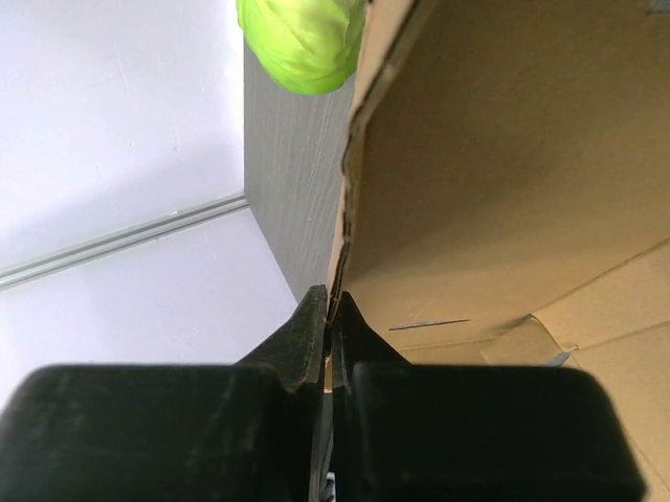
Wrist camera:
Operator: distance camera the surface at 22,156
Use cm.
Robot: 56.6 cm
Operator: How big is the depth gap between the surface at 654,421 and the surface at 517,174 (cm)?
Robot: 8.6 cm
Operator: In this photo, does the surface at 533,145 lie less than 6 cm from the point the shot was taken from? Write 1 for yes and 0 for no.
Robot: 0
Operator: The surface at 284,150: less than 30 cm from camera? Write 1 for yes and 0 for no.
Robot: 0
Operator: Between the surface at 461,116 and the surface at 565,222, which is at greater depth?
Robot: the surface at 565,222
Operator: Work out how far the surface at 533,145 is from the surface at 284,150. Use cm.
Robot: 46.7 cm
